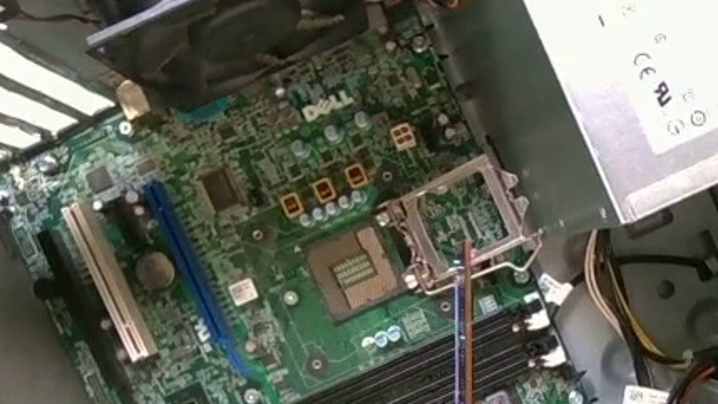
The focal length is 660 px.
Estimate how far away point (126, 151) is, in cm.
34.6
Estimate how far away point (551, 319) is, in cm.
34.7
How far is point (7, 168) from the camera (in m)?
0.346
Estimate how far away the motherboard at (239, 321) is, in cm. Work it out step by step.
Real size ~ 25.0 cm
Opposite edges: (85, 385), (525, 204)
Size in pixels = sqrt((525 - 85)**2 + (385 - 204)**2) = 476 px
Depth = focal length * real size / size in pixels = 660 * 25.0 / 476 = 34.7 cm
